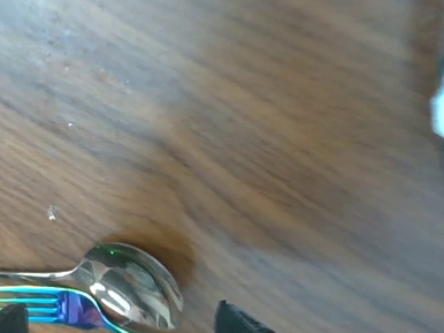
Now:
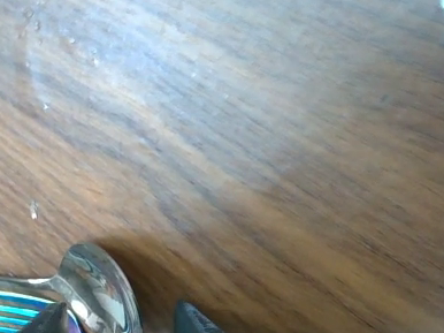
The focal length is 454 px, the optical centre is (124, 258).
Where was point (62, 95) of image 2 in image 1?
[89, 115]
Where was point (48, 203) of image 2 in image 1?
[69, 206]
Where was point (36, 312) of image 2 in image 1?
[53, 300]
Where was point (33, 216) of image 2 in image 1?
[51, 217]
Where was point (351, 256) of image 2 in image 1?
[341, 243]
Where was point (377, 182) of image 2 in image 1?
[363, 194]
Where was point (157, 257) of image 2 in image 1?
[179, 249]
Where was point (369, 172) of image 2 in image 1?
[358, 187]
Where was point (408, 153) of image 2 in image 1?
[386, 176]
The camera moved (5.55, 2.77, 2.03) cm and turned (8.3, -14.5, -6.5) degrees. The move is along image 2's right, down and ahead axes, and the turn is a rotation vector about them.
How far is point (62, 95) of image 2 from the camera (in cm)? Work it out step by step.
In image 1: (89, 115)
Lens distortion: small
Corrected for the turn = (89, 115) rotated by (-8.3, 14.5, 6.5) degrees = (217, 187)
Disparity in x = 217 - 62 = 155 px
Pixels from centre = 217 - 124 = 93 px
Depth = (focal length * move right - pixels from centre * move ahead) / disparity = (454 * 5.55 - 93 * 2.03) / 155 = (2519.7 - 188.79) / 155 = 2330.91 / 155 = 15.0 cm
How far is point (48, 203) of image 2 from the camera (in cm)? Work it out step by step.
In image 1: (69, 206)
Lens distortion: small
Corrected for the turn = (69, 206) rotated by (-8.3, 14.5, 6.5) degrees = (187, 273)
Disparity in x = 187 - 48 = 139 px
Pixels from centre = 187 - 124 = 63 px
Depth = (focal length * move right - pixels from centre * move ahead) / disparity = (454 * 5.55 - 63 * 2.03) / 139 = (2519.7 - 127.89) / 139 = 2391.81 / 139 = 17.2 cm
